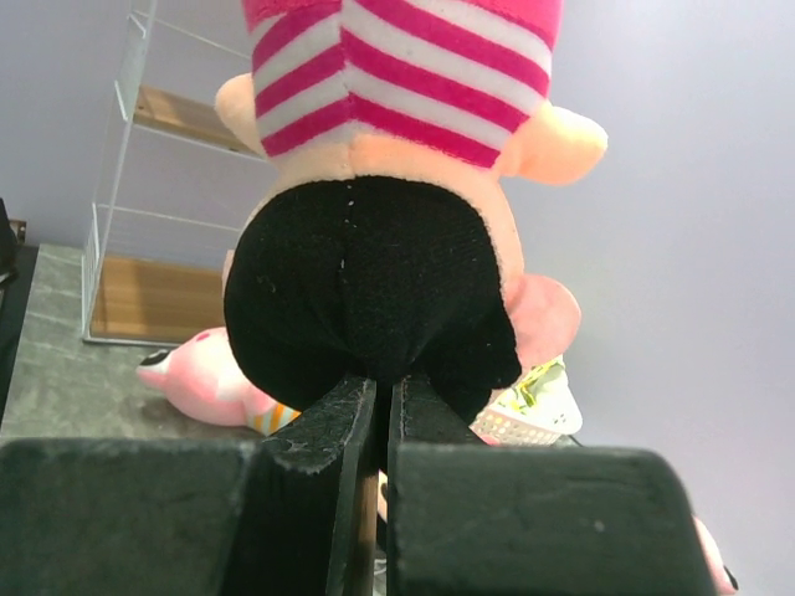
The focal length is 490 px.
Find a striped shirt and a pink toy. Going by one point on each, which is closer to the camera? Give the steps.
Striped shirt: at (445, 75), depth ≈ 11.9 cm
Pink toy: at (200, 378), depth ≈ 43.6 cm
Comparison: 11.9 < 43.6
Closer to the camera: striped shirt
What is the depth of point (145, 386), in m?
0.495
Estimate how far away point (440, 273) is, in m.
0.120
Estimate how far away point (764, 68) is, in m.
0.634
